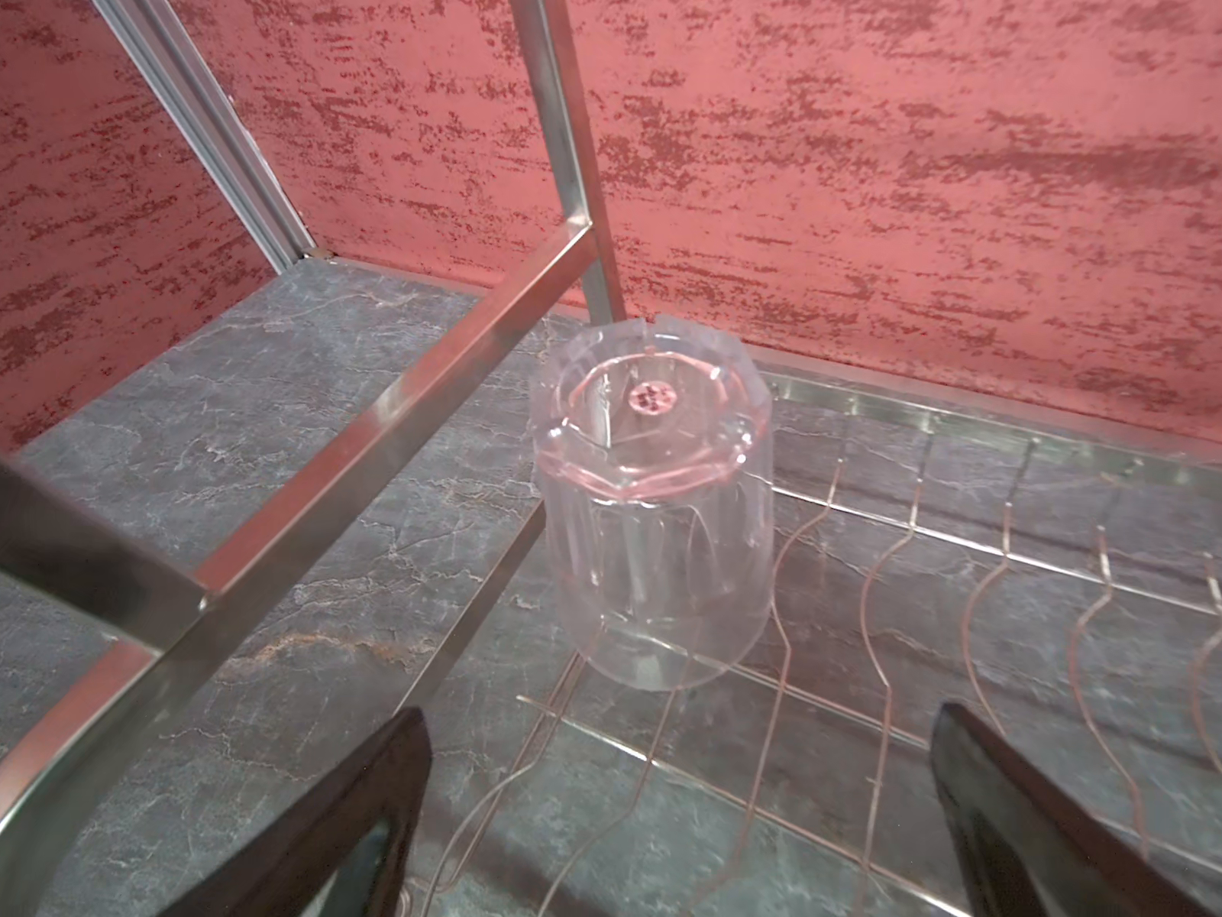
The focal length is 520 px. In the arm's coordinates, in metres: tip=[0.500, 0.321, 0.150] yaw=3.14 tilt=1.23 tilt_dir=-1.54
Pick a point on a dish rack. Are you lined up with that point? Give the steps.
Dish rack: at (391, 429)
Going straight down, the gripper lands at: (708, 858)
Gap right in the picture ≈ -0.066 m
Gap up in the picture ≈ 0.064 m
Picture right, in the arm's axes = (cos(yaw), sin(yaw)) = (cos(3.14), sin(3.14)) = (-1.000, 0.002)
Picture up, in the arm's axes = (-sin(yaw), cos(yaw)) = (-0.002, -1.000)
Move = gap right × picture right + gap up × picture up = -0.066 × (-1.000, 0.002) + 0.064 × (-0.002, -1.000) = (0.066, -0.064) m
New position = tip + move = (0.500, 0.321) + (0.066, -0.064) = (0.566, 0.257) m
Length of the move = √(0.066² + (-0.064)²) = 0.092 m
Lined up (within 0.02 m)? 0.092 ≥ 0.02, so no
